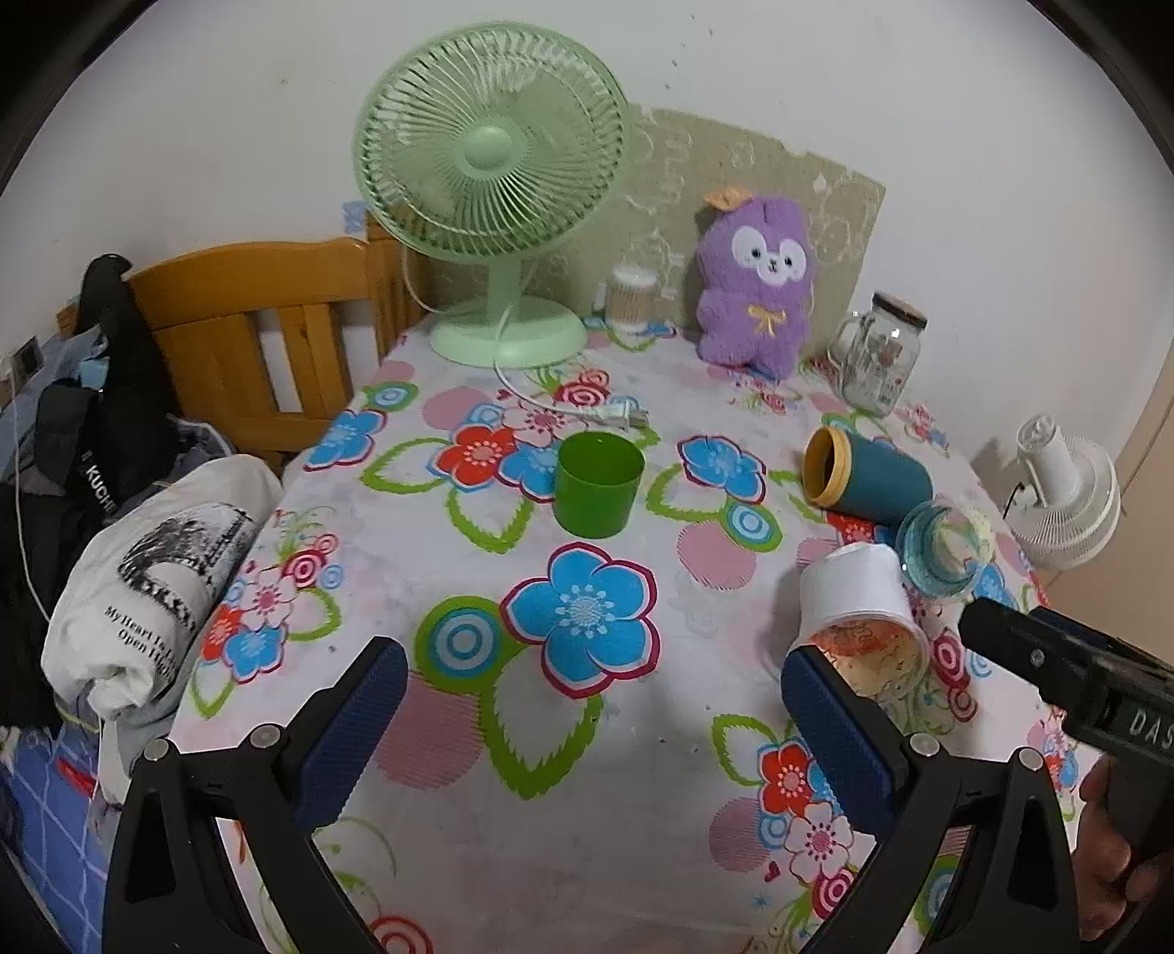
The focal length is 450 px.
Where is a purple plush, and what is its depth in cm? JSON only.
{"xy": [756, 256], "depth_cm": 41.0}
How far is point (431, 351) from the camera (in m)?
0.43
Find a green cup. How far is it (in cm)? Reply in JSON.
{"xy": [596, 498], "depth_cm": 25.5}
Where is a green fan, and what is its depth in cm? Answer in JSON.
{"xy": [491, 140], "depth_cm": 23.1}
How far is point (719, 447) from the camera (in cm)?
36.5
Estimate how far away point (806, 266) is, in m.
0.42
